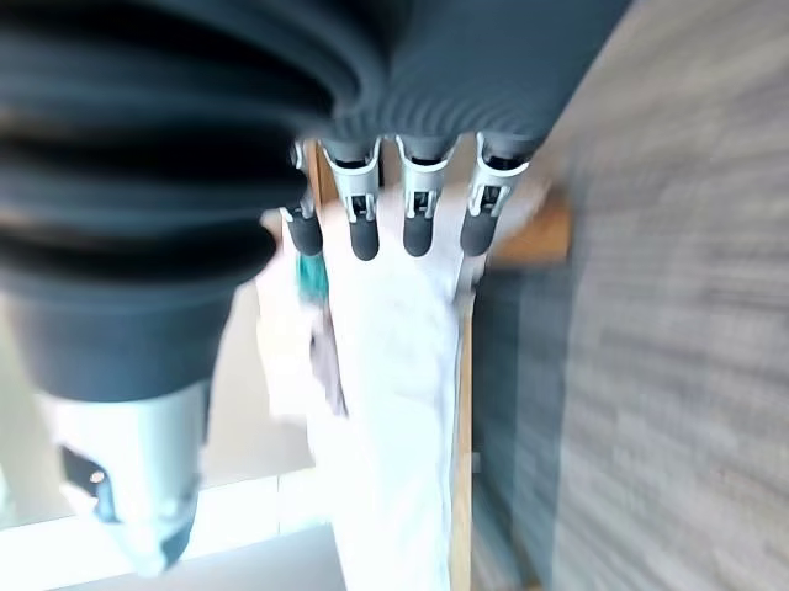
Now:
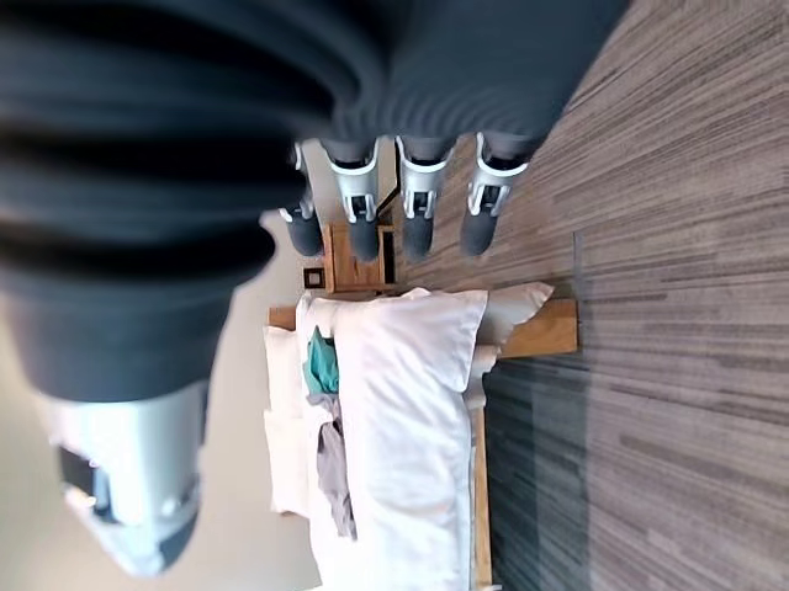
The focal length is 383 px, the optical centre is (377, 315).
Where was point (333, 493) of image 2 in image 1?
[326, 378]
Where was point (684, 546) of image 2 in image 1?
[650, 423]
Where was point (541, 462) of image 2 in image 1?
[524, 359]
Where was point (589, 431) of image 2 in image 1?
[573, 326]
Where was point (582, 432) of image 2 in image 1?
[565, 328]
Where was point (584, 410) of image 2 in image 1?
[569, 308]
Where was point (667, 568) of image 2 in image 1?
[632, 443]
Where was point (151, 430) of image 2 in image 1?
on the gripper
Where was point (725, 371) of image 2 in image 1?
[712, 260]
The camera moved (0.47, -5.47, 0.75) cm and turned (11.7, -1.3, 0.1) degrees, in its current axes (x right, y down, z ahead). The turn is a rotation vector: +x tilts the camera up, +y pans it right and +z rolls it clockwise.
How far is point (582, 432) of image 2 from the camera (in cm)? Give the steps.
Same point in image 1: (565, 328)
Lens distortion: small
Without the rotation = (565, 328) rotated by (-11.7, 1.3, -0.1) degrees = (582, 408)
Shift in y = 408 - 432 = -24 px
Pixels from centre = 408 - 315 = 93 px
Depth = (focal length * move down - pixels from centre * move ahead) / shift = (383 * (-5.47) - 93 * 0.75) / (-24) = (-2095.01 - 69.75) / (-24) = -2164.76 / (-24) = 90.2 cm
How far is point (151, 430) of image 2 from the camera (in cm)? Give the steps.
Same point in image 1: it moves with the camera, so can't triangulate
Depth ~ 9.9 cm
